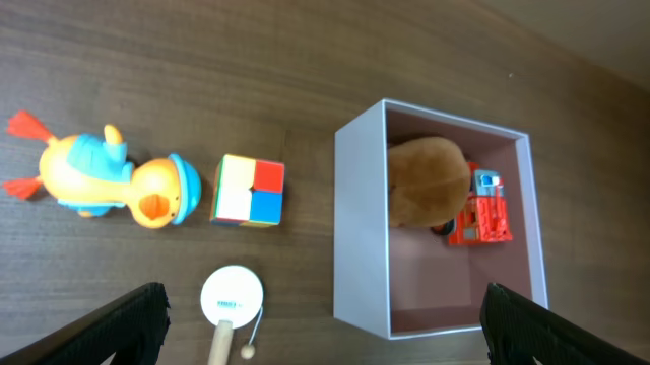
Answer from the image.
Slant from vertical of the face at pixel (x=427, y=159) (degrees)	55°
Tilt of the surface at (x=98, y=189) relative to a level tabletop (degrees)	38°
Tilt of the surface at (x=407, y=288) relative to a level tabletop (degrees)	1°
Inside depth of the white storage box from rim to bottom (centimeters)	9 centimeters
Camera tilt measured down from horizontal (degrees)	63°
